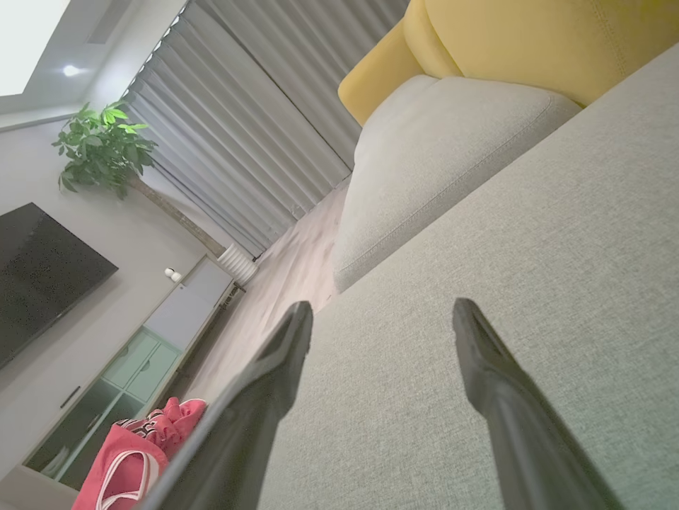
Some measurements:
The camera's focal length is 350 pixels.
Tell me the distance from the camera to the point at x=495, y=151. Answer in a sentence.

The point at x=495, y=151 has a depth from the camera of 0.584m.

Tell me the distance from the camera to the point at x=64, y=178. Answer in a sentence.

The point at x=64, y=178 has a depth from the camera of 3.105m.

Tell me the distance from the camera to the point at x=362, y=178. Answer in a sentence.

The point at x=362, y=178 has a depth from the camera of 1.073m.

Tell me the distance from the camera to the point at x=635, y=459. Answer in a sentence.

The point at x=635, y=459 has a depth from the camera of 0.124m.

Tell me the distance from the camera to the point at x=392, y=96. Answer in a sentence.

The point at x=392, y=96 has a depth from the camera of 2.452m.

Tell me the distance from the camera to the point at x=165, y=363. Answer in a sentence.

The point at x=165, y=363 has a depth from the camera of 2.373m.

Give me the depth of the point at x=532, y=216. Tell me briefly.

Measured from the camera, the point at x=532, y=216 is 0.282m away.

